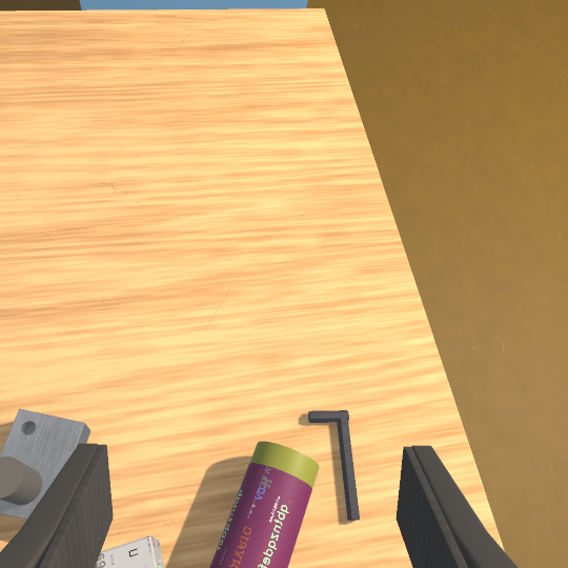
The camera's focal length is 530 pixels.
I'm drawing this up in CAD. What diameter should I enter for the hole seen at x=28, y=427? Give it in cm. 0.9
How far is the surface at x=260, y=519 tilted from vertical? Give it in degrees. 77
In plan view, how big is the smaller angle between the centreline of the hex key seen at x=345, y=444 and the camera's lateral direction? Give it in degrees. 86
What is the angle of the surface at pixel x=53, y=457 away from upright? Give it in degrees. 90
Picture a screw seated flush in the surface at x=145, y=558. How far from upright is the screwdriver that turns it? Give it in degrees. 0
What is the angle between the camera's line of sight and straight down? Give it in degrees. 29
